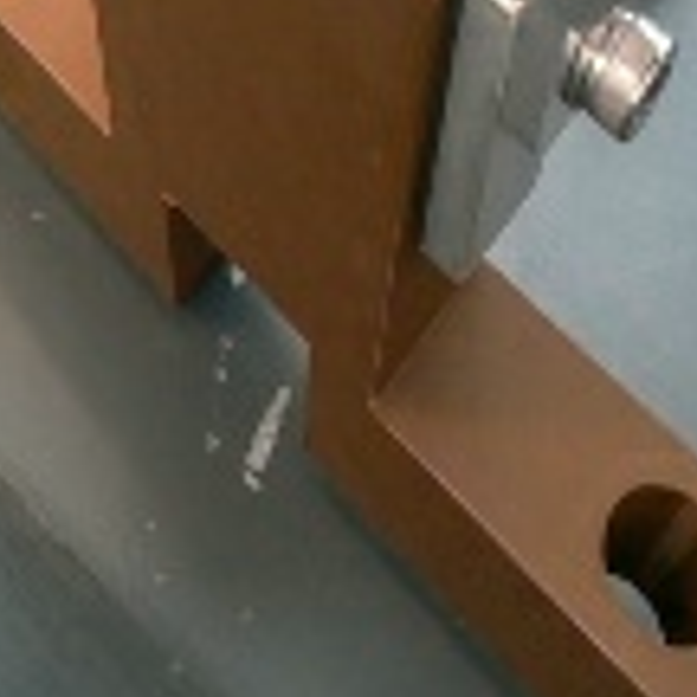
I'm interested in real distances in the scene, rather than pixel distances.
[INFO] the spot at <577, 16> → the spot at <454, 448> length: 0.067 metres
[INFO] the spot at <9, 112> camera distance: 0.212 metres
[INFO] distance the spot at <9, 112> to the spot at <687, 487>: 0.146 metres
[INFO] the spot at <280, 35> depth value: 0.126 metres
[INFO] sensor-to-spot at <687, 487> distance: 0.164 metres
